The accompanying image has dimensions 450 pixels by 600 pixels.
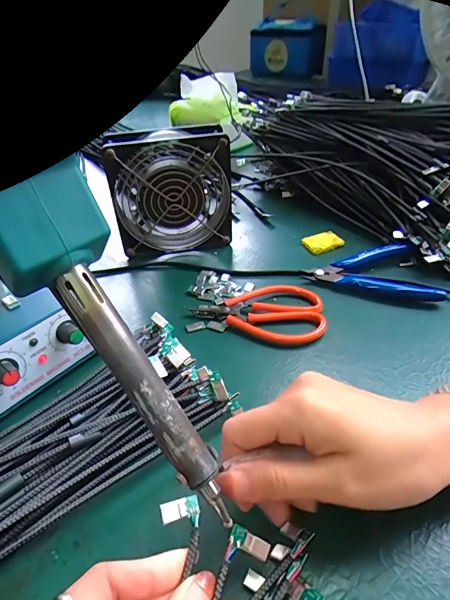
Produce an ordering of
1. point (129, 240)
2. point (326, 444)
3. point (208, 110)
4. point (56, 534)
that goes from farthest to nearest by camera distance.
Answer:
1. point (208, 110)
2. point (129, 240)
3. point (56, 534)
4. point (326, 444)

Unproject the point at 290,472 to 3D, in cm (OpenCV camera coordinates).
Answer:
(2.9, 7.8, 17.4)

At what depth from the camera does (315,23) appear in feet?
3.777

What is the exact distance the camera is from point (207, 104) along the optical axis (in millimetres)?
634

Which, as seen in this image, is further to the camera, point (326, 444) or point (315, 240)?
point (315, 240)

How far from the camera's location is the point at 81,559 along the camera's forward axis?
0.649 feet

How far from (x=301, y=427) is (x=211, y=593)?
0.079 metres

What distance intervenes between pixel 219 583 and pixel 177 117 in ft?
2.260

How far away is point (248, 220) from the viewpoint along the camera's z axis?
48.3 cm

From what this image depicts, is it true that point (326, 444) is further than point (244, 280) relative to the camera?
No

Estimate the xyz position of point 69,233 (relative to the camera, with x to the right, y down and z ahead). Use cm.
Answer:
(-5.2, -2.2, 12.8)

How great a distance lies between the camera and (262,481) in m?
0.176

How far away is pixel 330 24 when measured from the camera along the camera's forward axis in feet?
3.526

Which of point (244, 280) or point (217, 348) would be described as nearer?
point (217, 348)

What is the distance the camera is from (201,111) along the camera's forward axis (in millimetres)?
642

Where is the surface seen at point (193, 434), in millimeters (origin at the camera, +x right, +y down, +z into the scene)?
(-11, 47, 133)

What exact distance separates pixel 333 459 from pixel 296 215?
37.3cm

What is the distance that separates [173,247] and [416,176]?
0.868 ft

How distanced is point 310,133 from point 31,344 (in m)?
0.410

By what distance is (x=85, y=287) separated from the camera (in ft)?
0.437

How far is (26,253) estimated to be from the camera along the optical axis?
0.119m

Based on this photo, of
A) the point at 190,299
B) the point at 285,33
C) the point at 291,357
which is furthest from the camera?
the point at 285,33

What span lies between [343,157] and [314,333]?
25.8cm
